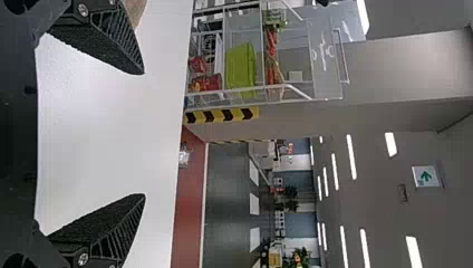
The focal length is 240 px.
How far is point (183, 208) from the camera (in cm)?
245.9
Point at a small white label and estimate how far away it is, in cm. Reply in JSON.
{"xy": [426, 178], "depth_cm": 264.0}
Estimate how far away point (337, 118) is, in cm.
238.1
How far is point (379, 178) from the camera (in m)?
4.437
